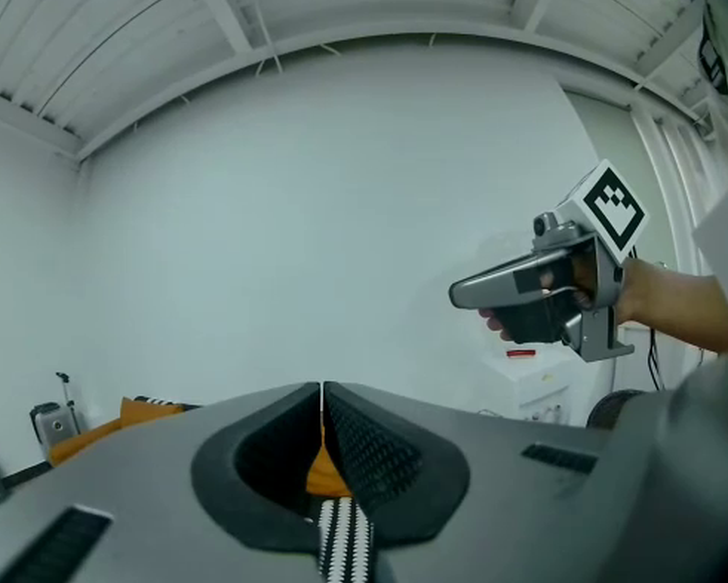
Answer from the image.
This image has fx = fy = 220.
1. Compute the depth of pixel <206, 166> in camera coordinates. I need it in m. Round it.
around 1.12 m
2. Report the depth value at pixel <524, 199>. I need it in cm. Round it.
around 111 cm
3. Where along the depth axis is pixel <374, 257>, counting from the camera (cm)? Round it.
around 111 cm
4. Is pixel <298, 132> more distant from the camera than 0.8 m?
yes
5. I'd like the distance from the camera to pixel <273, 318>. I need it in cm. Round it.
around 110 cm
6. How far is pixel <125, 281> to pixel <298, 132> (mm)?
around 1635 mm
